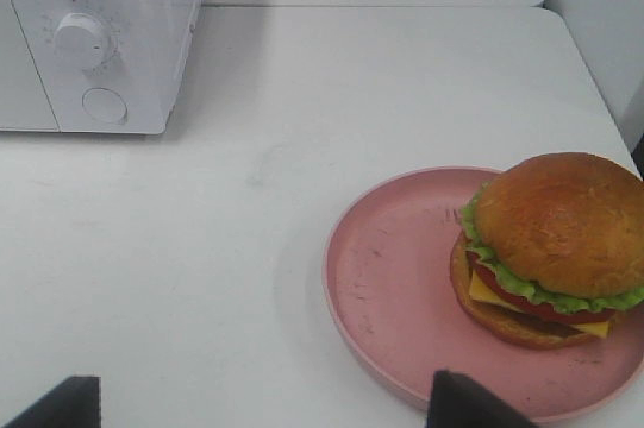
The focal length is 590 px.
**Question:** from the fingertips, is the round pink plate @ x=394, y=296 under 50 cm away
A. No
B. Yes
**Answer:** B.

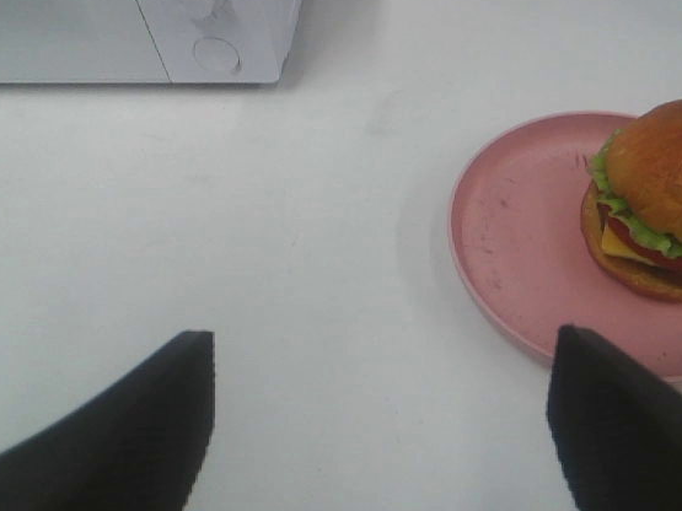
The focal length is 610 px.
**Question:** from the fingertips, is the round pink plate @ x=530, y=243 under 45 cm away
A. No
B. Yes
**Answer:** B.

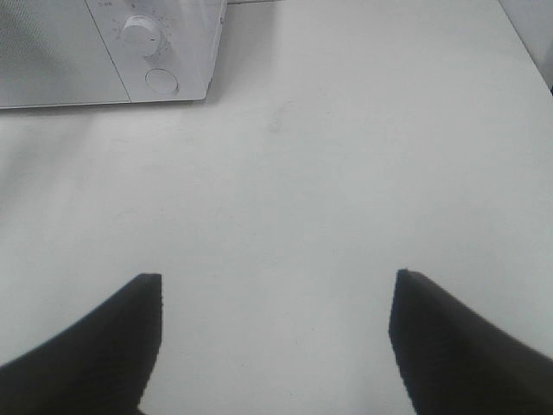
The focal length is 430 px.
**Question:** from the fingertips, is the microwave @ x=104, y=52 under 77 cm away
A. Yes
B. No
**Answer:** A.

